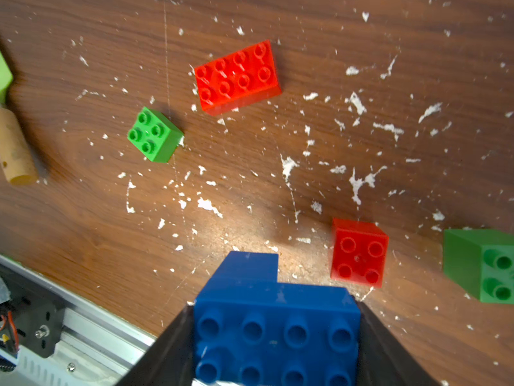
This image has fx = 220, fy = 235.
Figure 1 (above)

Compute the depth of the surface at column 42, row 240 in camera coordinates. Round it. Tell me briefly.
26 cm, roughly.
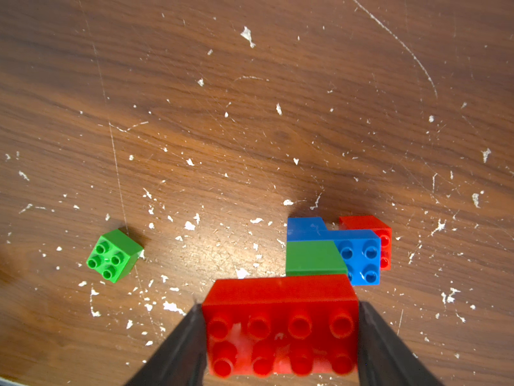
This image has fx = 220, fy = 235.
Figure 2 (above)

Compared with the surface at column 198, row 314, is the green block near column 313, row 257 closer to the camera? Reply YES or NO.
NO.
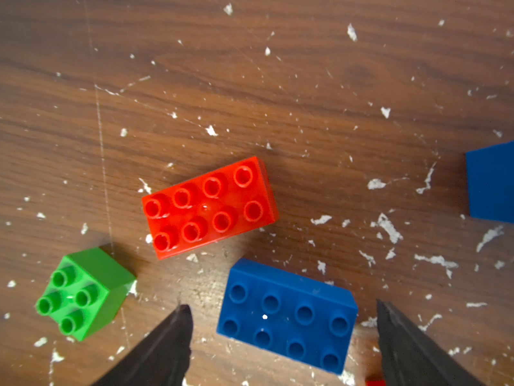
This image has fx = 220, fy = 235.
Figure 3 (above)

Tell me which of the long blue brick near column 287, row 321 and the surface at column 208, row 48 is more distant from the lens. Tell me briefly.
The surface at column 208, row 48, by depth.
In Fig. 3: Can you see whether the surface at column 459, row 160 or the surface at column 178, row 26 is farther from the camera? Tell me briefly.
The surface at column 178, row 26 is further away.
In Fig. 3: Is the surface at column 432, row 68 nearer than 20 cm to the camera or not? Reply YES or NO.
YES.
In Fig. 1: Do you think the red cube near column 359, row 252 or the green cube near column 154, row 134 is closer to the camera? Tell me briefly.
Should be the red cube.
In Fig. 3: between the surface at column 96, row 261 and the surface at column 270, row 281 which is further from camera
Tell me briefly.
The surface at column 96, row 261, I'd say.
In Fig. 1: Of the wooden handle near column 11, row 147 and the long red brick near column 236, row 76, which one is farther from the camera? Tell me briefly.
Looks like the wooden handle.
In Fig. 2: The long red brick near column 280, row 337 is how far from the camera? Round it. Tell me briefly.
I'd estimate 8 cm.
